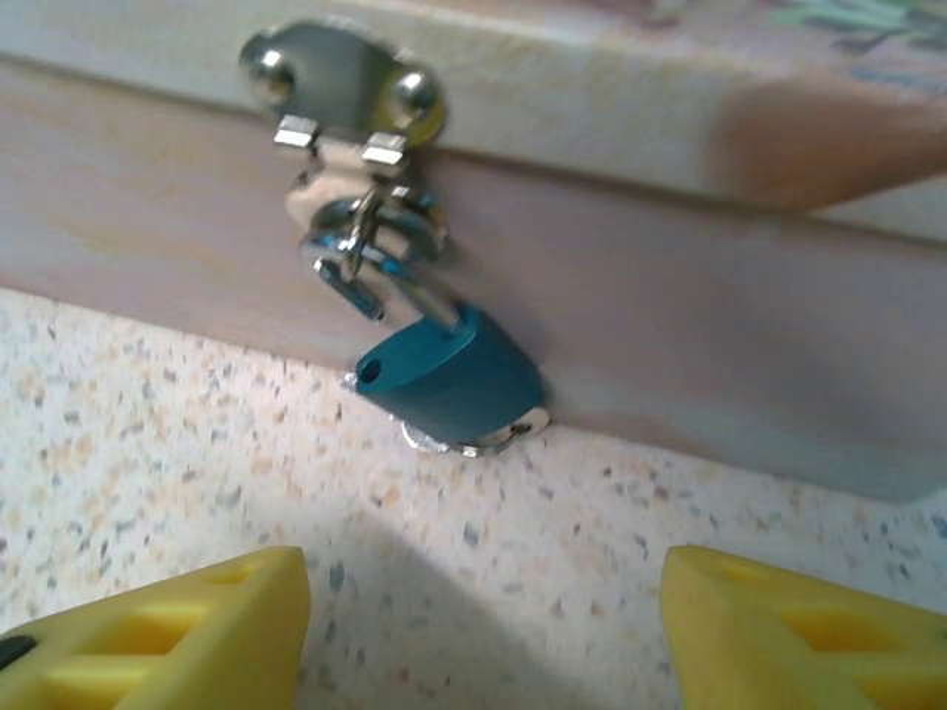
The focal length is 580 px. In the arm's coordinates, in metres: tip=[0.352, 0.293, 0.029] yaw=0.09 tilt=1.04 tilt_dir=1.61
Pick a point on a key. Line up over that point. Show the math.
Key: pixel (471, 438)
Where the gripper would land: (477, 598)
Offset right in the image ≈ -0.002 m
Offset up in the image ≈ 0.026 m
Image right, in the arm's axes = (cos(yaw), sin(yaw)) = (cos(0.09), sin(0.09)) = (0.996, 0.090)
Image up, in the arm's axes = (-sin(yaw), cos(yaw)) = (-0.090, 0.996)
Move = offset right × image right + offset up × image up = -0.002 × (0.996, 0.090) + 0.026 × (-0.090, 0.996) = (-0.004, 0.026) m
New position = tip + move = (0.352, 0.293) + (-0.004, 0.026) = (0.348, 0.319) m
Distance to move = √((-0.004)² + 0.026²) = 0.026 m
Lined up before moving (within 0.02 m)? 0.026 ≥ 0.02, so no
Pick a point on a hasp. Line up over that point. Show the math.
Hasp: pixel (338, 82)
Where the gripper would land: (477, 598)
Offset right in the image ≈ -0.019 m
Offset up in the image ≈ 0.034 m
Image right, in the arm's axes = (cos(yaw), sin(yaw)) = (cos(0.09), sin(0.09)) = (0.996, 0.090)
Image up, in the arm's axes = (-sin(yaw), cos(yaw)) = (-0.090, 0.996)
Move = offset right × image right + offset up × image up = -0.019 × (0.996, 0.090) + 0.034 × (-0.090, 0.996) = (-0.022, 0.032) m
New position = tip + move = (0.352, 0.293) + (-0.022, 0.032) = (0.330, 0.325) m
Distance to move = √((-0.022)² + 0.032²) = 0.039 m
Lined up before moving (within 0.02 m)? 0.039 ≥ 0.02, so no
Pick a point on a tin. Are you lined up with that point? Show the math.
Tin: pixel (666, 283)
Where the gripper would land: (477, 598)
Offset right in the image ≈ 0.022 m
Offset up in the image ≈ 0.029 m
Image right, in the arm's axes = (cos(yaw), sin(yaw)) = (cos(0.09), sin(0.09)) = (0.996, 0.090)
Image up, in the arm's axes = (-sin(yaw), cos(yaw)) = (-0.090, 0.996)
Move = offset right × image right + offset up × image up = 0.022 × (0.996, 0.090) + 0.029 × (-0.090, 0.996) = (0.019, 0.031) m
New position = tip + move = (0.352, 0.293) + (0.019, 0.031) = (0.371, 0.324) m
Distance to move = √(0.019² + 0.031²) = 0.036 m
Lined up (within 0.02 m)? 0.036 ≥ 0.02, so no
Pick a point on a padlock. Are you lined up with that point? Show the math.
Padlock: pixel (452, 385)
Where the gripper would land: (477, 598)
Offset right in the image ≈ -0.006 m
Offset up in the image ≈ 0.026 m
Image right, in the arm's axes = (cos(yaw), sin(yaw)) = (cos(0.09), sin(0.09)) = (0.996, 0.090)
Image up, in the arm's axes = (-sin(yaw), cos(yaw)) = (-0.090, 0.996)
Move = offset right × image right + offset up × image up = -0.006 × (0.996, 0.090) + 0.026 × (-0.090, 0.996) = (-0.008, 0.025) m
New position = tip + move = (0.352, 0.293) + (-0.008, 0.025) = (0.344, 0.318) m
Distance to move = √((-0.008)² + 0.025²) = 0.026 m
Lined up (within 0.02 m)? 0.026 ≥ 0.02, so no
